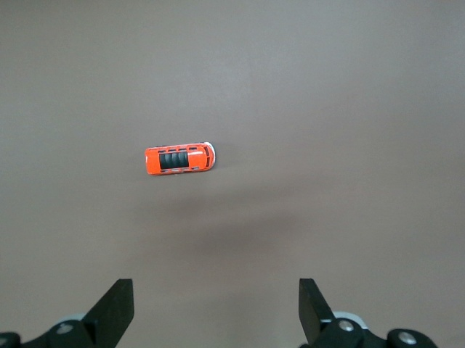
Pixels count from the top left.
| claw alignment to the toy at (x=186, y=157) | 0.07 m to the left, then 0.07 m up |
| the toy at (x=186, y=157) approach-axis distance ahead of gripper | 0.34 m |
